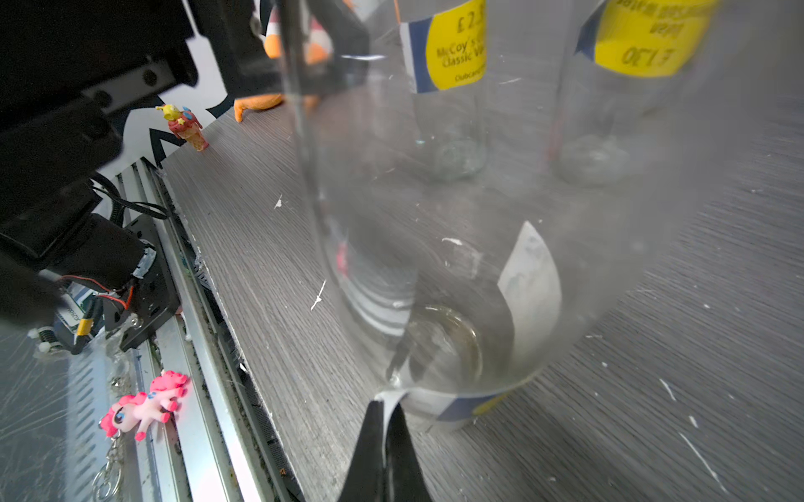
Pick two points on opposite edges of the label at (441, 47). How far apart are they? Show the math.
Real size ≈ 4.7 cm
Endpoints: (404, 55), (485, 39)
Size in pixels = √((485 − 404)² + (55 − 39)²) = 83 px
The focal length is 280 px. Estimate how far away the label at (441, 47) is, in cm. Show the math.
Depth = focal length × real size / size in pixels = 280 × 4.7 / 83 = 15.9 cm
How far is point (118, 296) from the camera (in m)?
0.291
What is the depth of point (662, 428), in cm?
12.9
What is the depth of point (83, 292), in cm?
29.9
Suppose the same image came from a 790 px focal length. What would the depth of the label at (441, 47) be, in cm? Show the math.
Depth = focal length × real size / size in pixels = 790 × 4.7 / 83 = 44.7 cm
